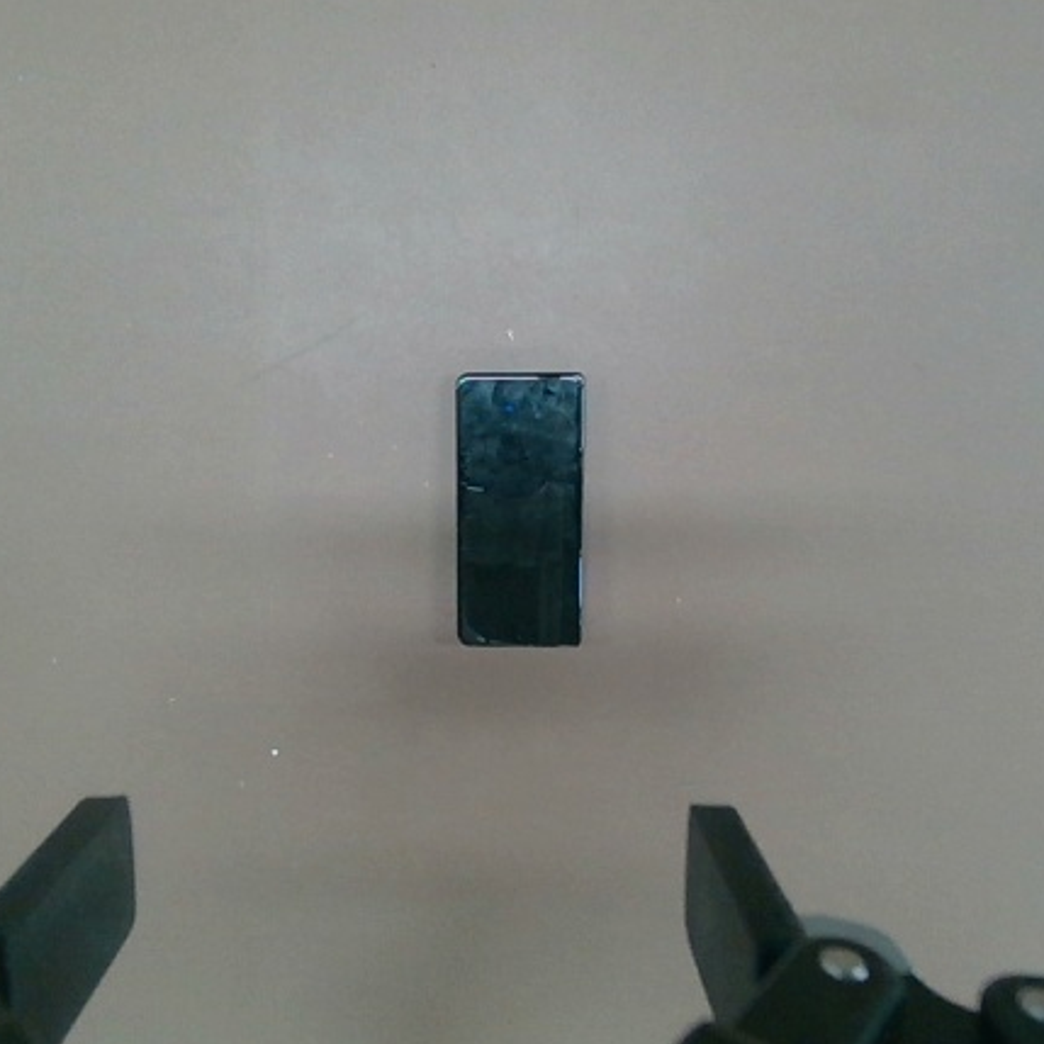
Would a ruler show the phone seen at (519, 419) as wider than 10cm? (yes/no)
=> No
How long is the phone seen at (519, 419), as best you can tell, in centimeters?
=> 15.5cm
